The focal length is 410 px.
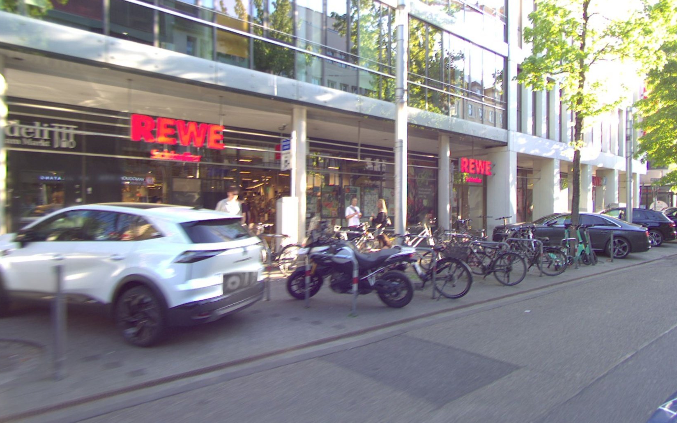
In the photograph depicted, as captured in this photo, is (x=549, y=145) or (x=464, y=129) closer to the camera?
(x=464, y=129)

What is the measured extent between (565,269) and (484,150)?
8871 mm

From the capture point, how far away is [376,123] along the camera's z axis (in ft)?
43.9

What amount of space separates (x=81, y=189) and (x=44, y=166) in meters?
0.93

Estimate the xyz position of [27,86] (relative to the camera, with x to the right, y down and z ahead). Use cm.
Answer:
(-680, -264, 898)

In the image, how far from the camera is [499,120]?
666 inches

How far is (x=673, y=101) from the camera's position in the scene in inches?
874

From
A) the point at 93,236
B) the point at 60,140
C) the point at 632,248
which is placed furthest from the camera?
the point at 632,248

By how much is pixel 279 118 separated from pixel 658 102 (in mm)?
21893

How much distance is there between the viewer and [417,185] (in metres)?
18.7

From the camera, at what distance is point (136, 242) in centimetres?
491

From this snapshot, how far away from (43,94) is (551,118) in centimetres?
1980

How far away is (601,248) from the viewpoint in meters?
13.9

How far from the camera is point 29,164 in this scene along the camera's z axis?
9990 mm

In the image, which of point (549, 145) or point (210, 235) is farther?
point (549, 145)

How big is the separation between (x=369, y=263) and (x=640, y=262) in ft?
35.2

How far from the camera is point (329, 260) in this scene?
6.56 metres

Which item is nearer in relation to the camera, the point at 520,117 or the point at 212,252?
the point at 212,252

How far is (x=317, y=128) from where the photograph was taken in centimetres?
1364

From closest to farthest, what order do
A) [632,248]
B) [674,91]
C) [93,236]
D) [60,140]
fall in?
1. [93,236]
2. [60,140]
3. [632,248]
4. [674,91]

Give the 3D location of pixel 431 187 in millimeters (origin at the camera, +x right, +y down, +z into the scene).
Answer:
(4431, -1109, 19337)

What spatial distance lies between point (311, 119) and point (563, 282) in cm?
789

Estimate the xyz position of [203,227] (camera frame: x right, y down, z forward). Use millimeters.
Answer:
(-1598, 180, 4876)
